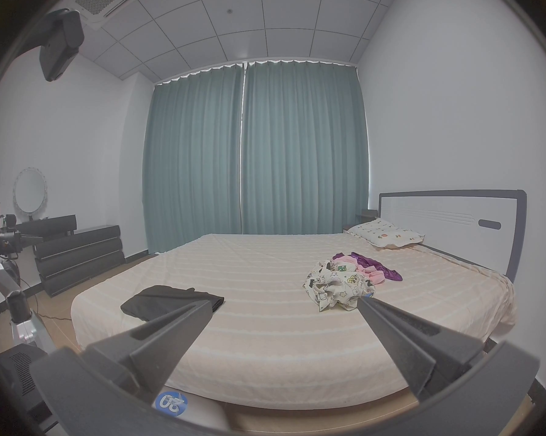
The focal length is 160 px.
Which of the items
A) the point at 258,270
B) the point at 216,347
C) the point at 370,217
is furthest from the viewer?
the point at 370,217

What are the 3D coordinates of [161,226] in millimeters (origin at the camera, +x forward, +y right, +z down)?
(2156, -1729, 127)

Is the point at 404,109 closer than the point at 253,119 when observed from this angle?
Yes

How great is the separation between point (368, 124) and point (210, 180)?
7.333ft

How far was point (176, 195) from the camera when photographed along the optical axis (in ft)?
6.83

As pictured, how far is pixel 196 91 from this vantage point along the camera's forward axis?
1876mm

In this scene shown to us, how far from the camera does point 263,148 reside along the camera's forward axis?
1923 mm

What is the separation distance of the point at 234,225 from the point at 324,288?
1733 millimetres

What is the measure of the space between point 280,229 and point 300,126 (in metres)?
1.37

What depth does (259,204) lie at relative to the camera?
200.9 centimetres

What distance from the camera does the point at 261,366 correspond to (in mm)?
271

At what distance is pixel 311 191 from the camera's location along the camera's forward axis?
6.399 ft

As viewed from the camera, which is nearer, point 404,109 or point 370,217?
point 404,109

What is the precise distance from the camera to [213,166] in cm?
199.8

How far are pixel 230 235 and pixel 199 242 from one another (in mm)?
384

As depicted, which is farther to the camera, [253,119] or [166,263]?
[253,119]

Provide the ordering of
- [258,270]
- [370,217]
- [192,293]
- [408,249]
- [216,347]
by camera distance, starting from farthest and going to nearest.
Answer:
1. [370,217]
2. [408,249]
3. [258,270]
4. [192,293]
5. [216,347]

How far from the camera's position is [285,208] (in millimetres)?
1993

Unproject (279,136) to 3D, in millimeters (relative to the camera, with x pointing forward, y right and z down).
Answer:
(1895, 73, -1044)

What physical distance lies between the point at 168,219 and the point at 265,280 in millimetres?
2128

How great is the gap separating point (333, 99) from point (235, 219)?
2105 millimetres

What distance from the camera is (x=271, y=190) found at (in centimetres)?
198.0

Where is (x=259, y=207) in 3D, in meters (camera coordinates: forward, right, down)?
(2.013, -0.173, -0.133)
